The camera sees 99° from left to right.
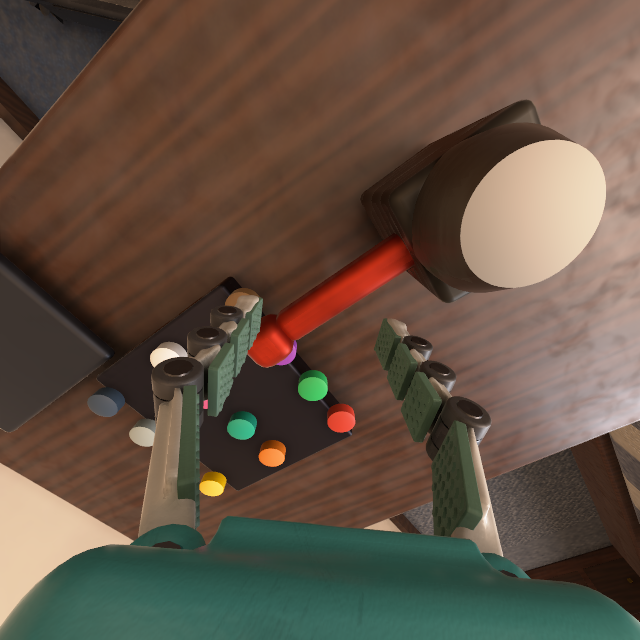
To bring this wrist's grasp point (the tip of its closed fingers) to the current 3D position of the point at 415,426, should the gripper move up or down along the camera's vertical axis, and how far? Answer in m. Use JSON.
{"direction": "down", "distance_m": 0.032}

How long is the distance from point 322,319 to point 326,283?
0.023 meters

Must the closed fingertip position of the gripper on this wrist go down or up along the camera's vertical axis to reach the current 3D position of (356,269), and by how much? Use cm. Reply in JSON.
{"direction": "up", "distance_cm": 3.9}

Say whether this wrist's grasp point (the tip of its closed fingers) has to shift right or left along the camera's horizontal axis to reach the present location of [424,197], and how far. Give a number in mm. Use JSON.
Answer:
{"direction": "right", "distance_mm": 45}

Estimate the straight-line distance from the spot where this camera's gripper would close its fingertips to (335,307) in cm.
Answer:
2.7

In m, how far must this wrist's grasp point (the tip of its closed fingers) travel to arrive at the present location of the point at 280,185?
0.144

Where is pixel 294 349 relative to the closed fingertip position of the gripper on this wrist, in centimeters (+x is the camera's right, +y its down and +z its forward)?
(-2.3, 1.7, 8.7)

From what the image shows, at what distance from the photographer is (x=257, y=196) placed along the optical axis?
8.87 inches

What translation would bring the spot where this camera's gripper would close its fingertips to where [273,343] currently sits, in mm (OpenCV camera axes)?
(-30, 6, 20)

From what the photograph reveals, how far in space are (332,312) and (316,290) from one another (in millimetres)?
17

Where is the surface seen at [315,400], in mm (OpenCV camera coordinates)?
(-4, 78, 260)

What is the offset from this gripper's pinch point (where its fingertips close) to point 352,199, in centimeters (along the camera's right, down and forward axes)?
(2.6, -11.0, 7.7)

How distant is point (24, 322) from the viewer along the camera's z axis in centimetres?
24.6

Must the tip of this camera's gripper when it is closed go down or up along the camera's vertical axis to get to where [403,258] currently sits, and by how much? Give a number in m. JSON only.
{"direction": "up", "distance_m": 0.045}

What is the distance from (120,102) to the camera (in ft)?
0.653

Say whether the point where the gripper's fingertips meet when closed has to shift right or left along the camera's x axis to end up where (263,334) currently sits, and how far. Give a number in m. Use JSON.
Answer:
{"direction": "left", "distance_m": 0.036}

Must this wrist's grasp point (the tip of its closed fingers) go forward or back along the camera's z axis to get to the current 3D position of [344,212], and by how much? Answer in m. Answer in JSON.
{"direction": "forward", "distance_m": 0.081}

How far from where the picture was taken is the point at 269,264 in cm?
24.9

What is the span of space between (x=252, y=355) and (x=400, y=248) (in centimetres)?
11.1

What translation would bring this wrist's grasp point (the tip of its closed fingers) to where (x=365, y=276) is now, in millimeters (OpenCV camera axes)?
(26, -35, 10)
